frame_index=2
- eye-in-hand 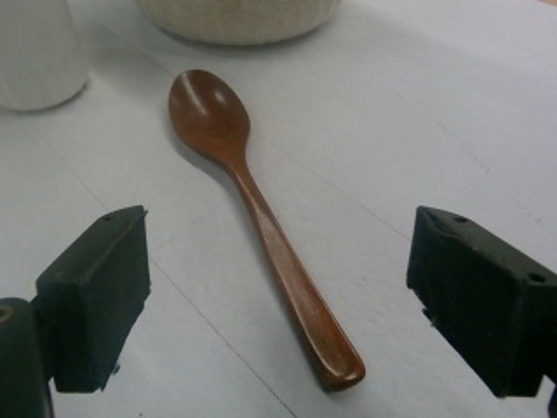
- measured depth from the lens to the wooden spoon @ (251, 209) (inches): 7.0
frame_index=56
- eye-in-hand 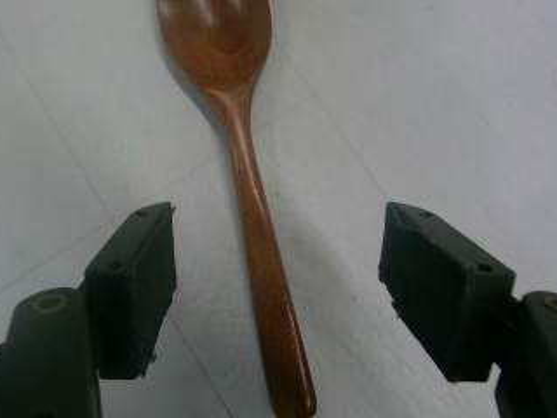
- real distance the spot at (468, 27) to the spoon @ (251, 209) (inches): 4.6
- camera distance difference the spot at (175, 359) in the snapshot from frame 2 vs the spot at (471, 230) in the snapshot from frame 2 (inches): 2.1
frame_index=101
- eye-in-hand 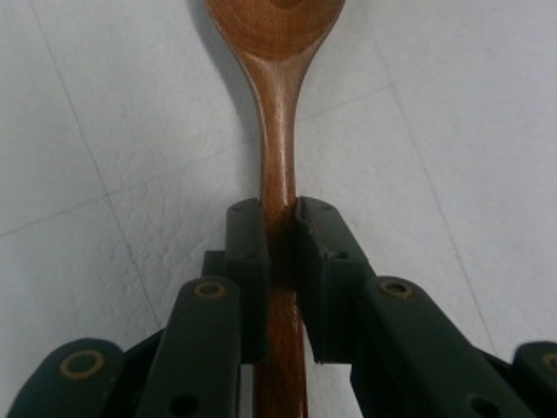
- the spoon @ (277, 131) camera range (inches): 3.6
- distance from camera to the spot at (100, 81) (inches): 4.2
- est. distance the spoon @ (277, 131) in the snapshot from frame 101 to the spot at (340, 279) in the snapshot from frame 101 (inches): 1.5
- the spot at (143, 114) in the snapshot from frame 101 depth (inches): 4.3
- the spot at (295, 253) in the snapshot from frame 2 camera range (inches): 6.6
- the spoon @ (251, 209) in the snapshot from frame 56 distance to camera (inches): 5.5
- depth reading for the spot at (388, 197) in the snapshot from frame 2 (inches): 7.7
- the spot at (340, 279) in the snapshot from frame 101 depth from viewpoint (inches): 2.9
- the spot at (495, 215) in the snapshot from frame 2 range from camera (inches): 7.7
